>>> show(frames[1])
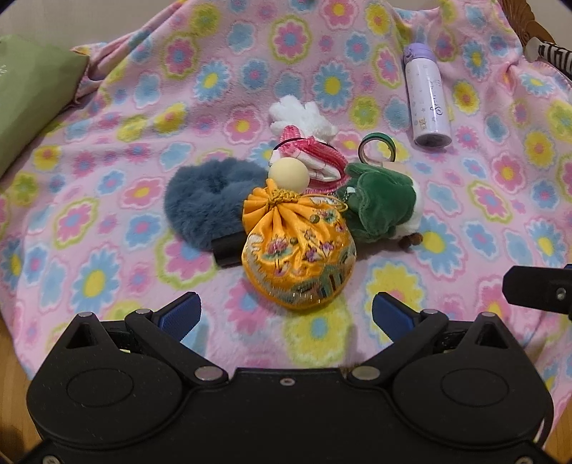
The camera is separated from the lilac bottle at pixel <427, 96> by 33 centimetres.
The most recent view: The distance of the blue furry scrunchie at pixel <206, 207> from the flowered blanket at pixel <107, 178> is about 20 centimetres.
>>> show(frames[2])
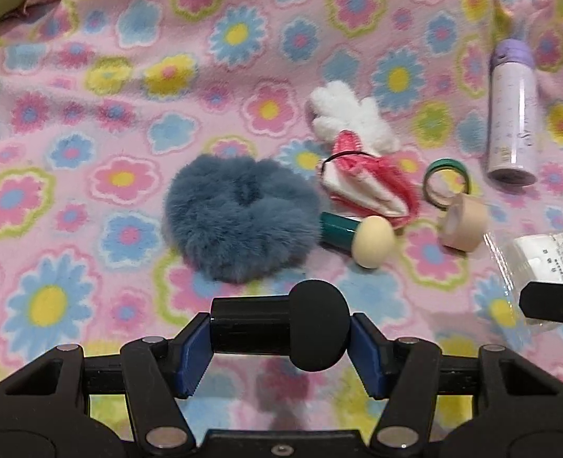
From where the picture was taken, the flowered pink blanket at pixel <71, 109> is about 32 centimetres away.
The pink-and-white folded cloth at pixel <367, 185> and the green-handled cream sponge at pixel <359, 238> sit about 4 centimetres from each other.
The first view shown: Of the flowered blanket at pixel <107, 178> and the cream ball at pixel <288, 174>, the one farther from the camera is the flowered blanket.
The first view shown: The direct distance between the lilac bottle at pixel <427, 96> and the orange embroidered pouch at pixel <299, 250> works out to 34 centimetres.
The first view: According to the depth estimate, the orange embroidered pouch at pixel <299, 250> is 16 centimetres from the camera.
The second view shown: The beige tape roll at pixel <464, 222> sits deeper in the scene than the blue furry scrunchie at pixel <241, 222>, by 5 centimetres.
